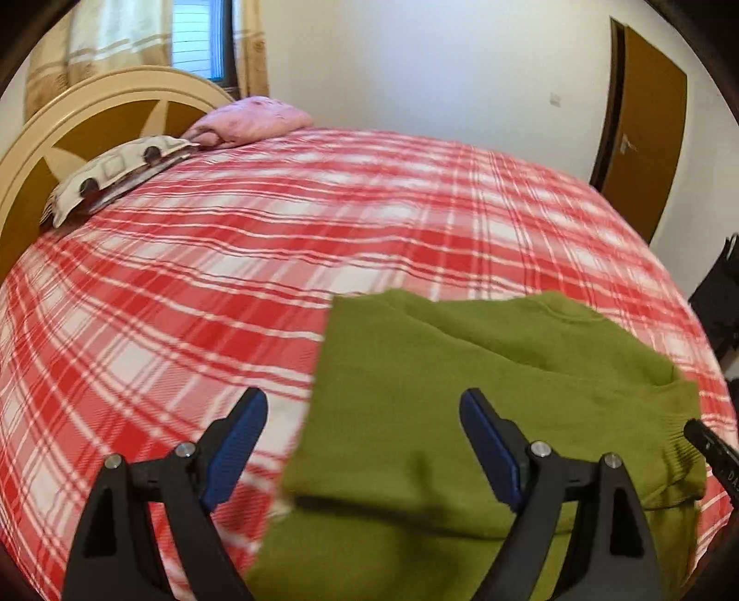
The distance from the camera to the point at (294, 112) exceeds that to the point at (384, 493) by 101.3 cm.
The distance from the camera to the point at (132, 204) exceeds that to the point at (164, 451) by 37.0 cm.
The distance from the camera to the point at (518, 139) exceeds that to the point at (306, 441) by 138.1 cm.
From the viewpoint of this photo, the point at (538, 236) is 38.1 cm away.
The estimated distance from the point at (132, 204) to the point at (538, 236) is 91.4 cm.
